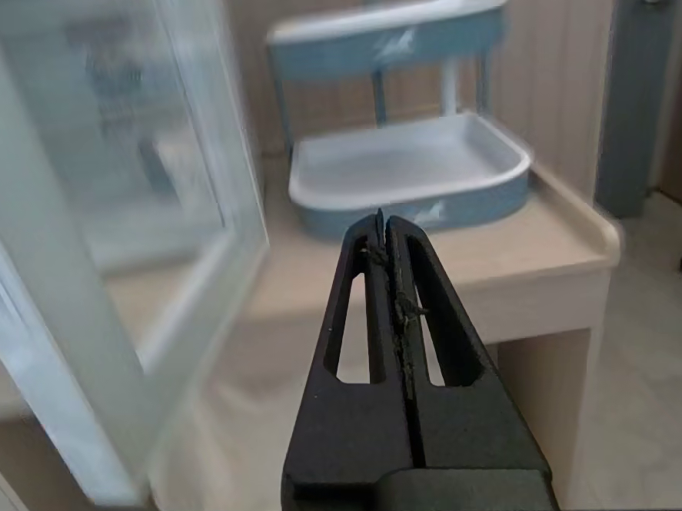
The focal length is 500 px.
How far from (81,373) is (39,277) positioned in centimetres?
6.8

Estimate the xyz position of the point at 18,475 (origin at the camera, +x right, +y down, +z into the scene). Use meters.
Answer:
(-0.467, 0.319, 0.716)

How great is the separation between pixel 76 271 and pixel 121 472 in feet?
0.458

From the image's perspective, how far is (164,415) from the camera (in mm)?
384

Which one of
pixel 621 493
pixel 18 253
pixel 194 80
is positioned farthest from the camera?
pixel 621 493

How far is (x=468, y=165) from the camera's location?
82.0 cm

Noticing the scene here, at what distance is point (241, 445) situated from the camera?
788mm

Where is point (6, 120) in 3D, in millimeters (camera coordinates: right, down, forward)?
(-175, -71, 261)

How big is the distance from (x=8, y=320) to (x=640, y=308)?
6.257 feet

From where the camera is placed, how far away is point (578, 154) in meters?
1.207

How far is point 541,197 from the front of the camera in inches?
26.95

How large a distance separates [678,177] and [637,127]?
298 mm

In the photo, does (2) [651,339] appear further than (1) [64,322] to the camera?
Yes

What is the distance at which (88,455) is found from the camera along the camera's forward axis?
322 millimetres

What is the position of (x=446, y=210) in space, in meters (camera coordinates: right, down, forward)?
(0.136, -0.058, 0.641)

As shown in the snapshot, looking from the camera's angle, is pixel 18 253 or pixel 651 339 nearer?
pixel 18 253

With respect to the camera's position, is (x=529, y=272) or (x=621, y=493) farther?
(x=621, y=493)

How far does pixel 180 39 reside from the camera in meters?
0.506

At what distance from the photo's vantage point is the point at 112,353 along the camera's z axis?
0.332 metres

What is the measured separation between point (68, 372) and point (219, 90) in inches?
14.14

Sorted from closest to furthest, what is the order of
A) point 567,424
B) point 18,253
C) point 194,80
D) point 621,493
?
point 18,253 → point 194,80 → point 567,424 → point 621,493

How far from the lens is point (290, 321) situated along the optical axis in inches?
22.27

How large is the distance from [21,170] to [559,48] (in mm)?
1125
